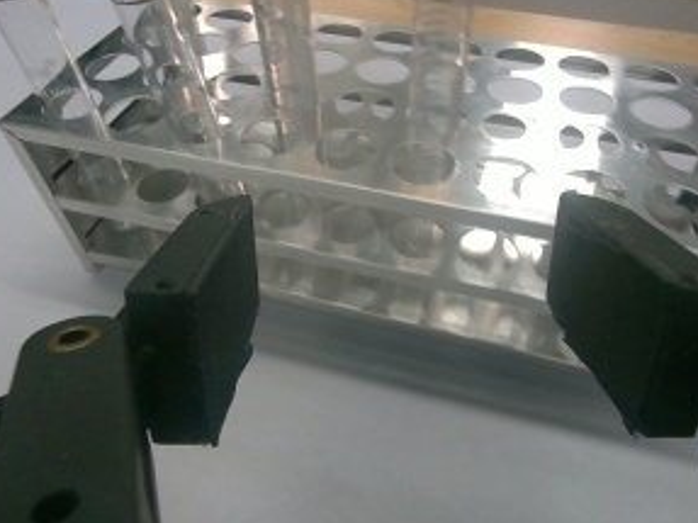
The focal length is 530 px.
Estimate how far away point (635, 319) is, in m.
0.08
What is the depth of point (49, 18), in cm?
14.8
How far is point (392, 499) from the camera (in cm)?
15.7
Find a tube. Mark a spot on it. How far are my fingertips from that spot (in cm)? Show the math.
Where the fingertips would meet: pixel (408, 269), depth ≈ 11.2 cm
Tube: pixel (156, 42), depth ≈ 19.6 cm
Forward = object depth - fingertip depth = 19.6 - 11.2 = 8.4 cm
Right of the fingertips ≈ -8.7 cm
Down from the fingertips ≈ -7.9 cm
Straight-line distance = sqrt(forward^2 + right^2 + down^2) = sqrt(8.4^2 + (-8.7)^2 + (-7.9)^2) = 14.4 cm
